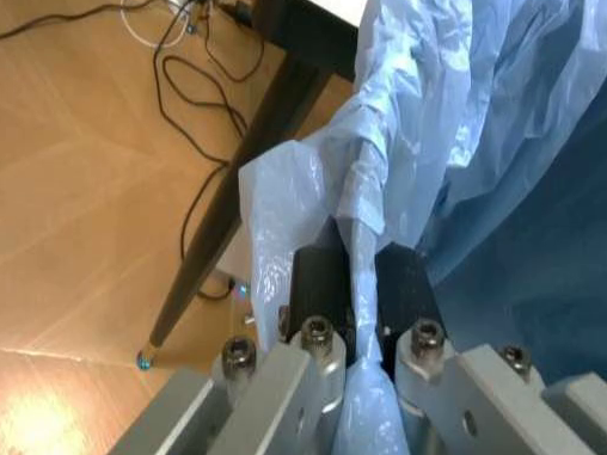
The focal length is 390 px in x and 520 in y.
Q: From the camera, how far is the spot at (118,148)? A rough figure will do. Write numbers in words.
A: Ninety-six centimetres
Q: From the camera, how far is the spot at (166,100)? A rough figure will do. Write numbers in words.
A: One hundred seven centimetres
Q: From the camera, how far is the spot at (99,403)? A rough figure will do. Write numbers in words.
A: Seventy-seven centimetres
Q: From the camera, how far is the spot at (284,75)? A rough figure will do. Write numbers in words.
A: Thirty-nine centimetres
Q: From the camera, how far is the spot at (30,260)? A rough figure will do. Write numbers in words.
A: Eighty centimetres
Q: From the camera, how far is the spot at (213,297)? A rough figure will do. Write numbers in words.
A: Ninety-four centimetres
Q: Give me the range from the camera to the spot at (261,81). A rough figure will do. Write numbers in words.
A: One hundred twenty-five centimetres
